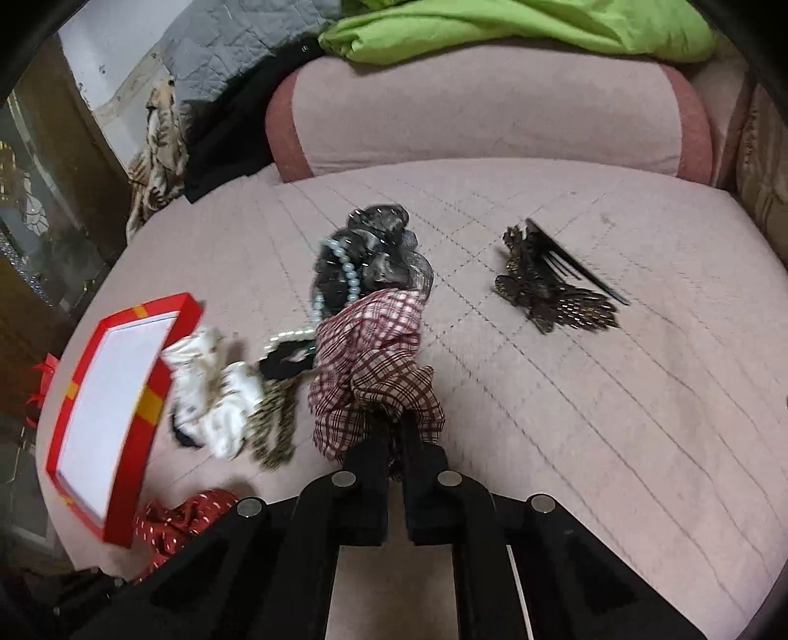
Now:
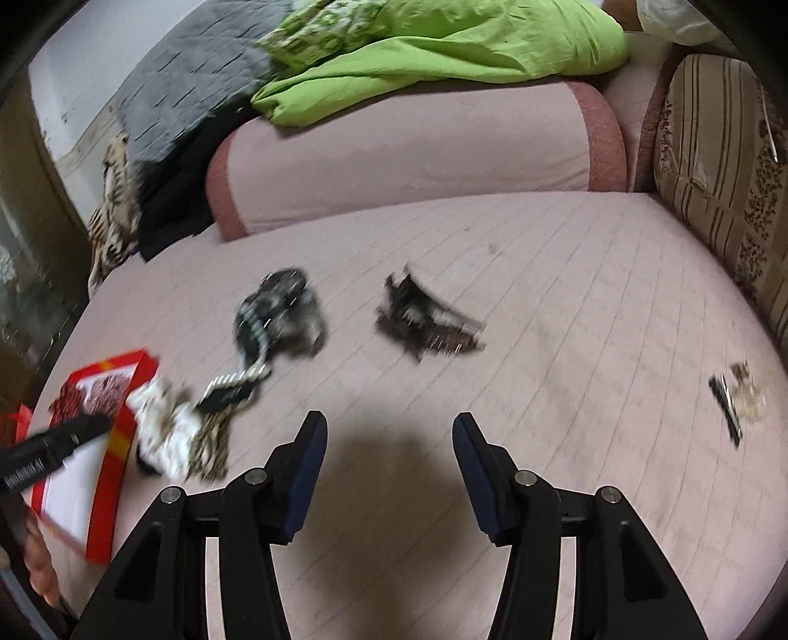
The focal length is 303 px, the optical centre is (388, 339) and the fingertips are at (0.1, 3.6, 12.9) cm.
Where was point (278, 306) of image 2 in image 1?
[376, 245]
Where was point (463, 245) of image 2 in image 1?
[574, 209]
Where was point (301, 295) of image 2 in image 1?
[402, 236]
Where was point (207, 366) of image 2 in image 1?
[267, 315]
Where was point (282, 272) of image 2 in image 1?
[377, 208]
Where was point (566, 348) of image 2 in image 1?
[692, 342]
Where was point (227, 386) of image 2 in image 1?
[301, 343]
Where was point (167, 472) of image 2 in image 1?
[210, 447]
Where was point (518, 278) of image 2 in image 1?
[636, 255]
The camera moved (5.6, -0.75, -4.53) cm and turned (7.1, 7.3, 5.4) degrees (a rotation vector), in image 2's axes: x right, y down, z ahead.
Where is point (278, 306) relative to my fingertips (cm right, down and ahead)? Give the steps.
In image 1: (376, 245)
Lens distortion: too large to triangulate
Estimated depth ≈ 23.9 cm
Right of the camera ≈ -9.1 cm
Down from the camera ≈ -2.8 cm
From the fingertips = (right, down, depth) - fingertips = (-9.1, -2.8, 23.9) - (0.1, 3.6, 12.9) = (-9.2, -6.4, 11.0) cm
Between the fingers? no
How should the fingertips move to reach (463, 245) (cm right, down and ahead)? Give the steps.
In image 1: (574, 209)
Lens distortion: too large to triangulate
Estimated depth ≈ 32.1 cm
Right of the camera ≈ 8.4 cm
Down from the camera ≈ -10.5 cm
From the fingertips = (right, down, depth) - fingertips = (8.4, -10.5, 32.1) - (0.1, 3.6, 12.9) = (8.3, -14.1, 19.2) cm
Between the fingers? no
